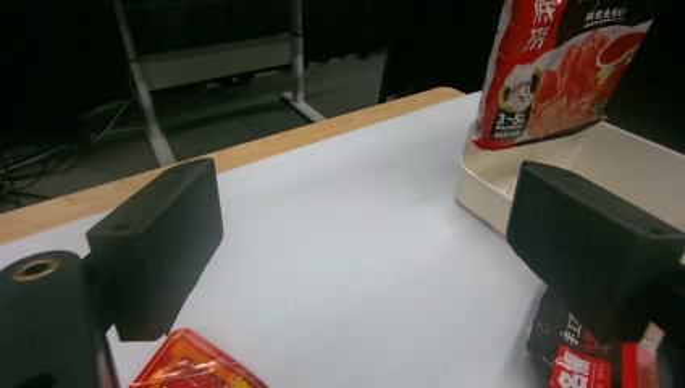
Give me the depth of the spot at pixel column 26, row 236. Approx. 33.6 cm
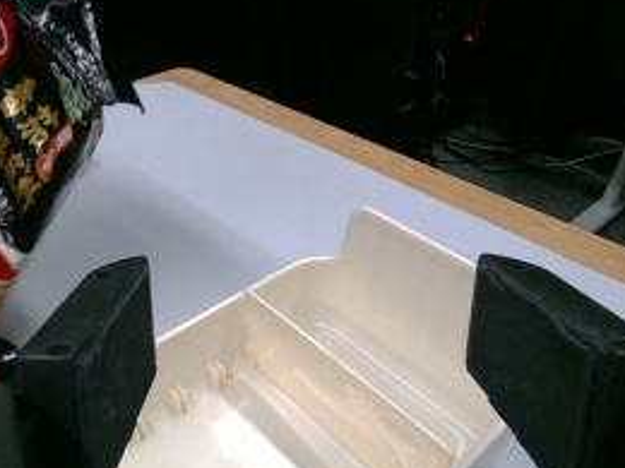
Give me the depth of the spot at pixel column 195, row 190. Approx. 45.6 cm
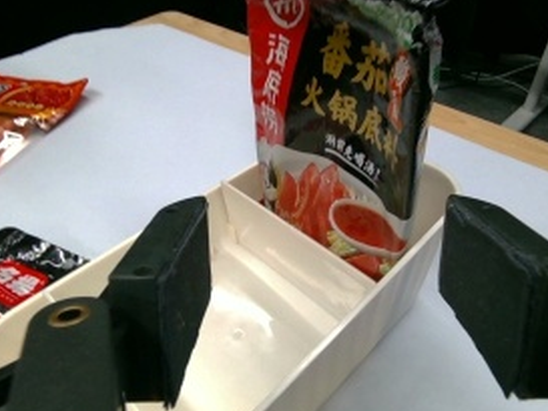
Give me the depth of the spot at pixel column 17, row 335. Approx. 22.9 cm
